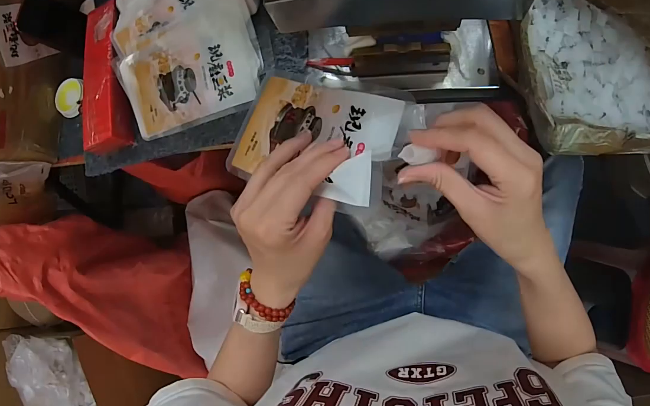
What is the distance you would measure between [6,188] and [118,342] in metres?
0.34

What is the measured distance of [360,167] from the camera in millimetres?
255

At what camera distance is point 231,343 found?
349mm

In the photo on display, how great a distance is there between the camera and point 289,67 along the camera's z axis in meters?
0.41

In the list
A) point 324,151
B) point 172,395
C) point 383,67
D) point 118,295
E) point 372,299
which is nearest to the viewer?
point 324,151

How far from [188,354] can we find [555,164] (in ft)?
2.89

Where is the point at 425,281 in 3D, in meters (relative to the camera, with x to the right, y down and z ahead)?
(0.150, 0.121, 0.529)

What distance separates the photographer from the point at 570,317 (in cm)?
27.3

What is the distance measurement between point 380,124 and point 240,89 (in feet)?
0.73

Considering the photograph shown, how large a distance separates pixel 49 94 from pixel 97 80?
14.1 cm

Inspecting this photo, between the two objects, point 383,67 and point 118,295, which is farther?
point 118,295

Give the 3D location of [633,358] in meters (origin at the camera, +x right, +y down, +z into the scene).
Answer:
(0.689, 0.377, 0.544)

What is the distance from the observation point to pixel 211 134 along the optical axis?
420 millimetres

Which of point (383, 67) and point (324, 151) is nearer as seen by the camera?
point (324, 151)

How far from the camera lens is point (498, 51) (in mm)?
367

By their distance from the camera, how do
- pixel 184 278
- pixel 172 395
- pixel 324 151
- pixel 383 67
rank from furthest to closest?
pixel 184 278, pixel 383 67, pixel 172 395, pixel 324 151

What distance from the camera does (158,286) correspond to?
0.76 metres

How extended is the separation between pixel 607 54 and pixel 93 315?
2.659ft

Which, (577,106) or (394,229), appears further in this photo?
(394,229)

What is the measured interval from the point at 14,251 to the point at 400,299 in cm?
58.2

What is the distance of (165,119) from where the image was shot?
0.42 meters

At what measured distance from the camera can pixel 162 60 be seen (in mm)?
416

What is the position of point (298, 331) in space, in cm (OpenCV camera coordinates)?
(-3.9, 19.0, 51.3)
